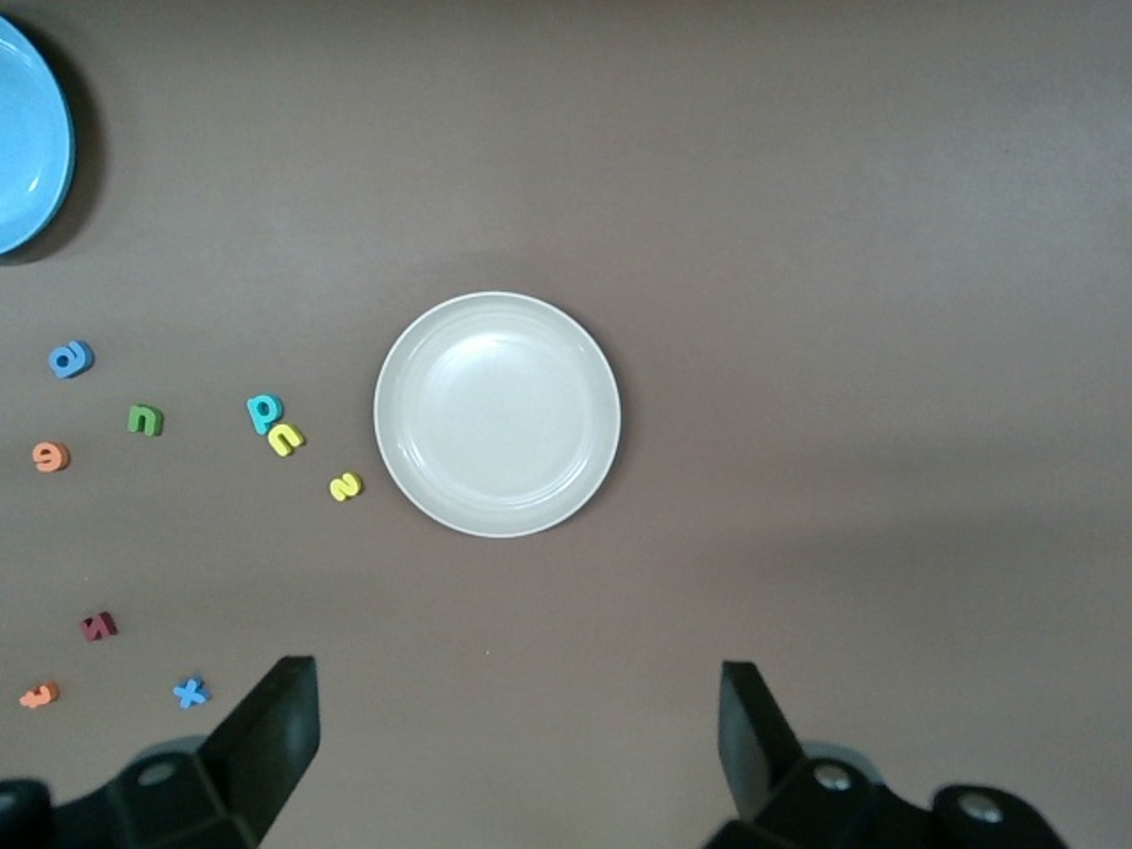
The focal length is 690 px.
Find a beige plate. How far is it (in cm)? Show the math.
Location: (497, 416)
Endpoints: (374, 414), (621, 414)
Apparent size = 621 - 374 = 247 px
Physical size ~ 19.9 cm
Depth = focal length * physical size / apparent size = 690 * 19.9 / 247 = 55.6 cm
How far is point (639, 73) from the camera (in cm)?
52.7
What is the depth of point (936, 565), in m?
0.57
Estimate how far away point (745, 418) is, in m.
0.56
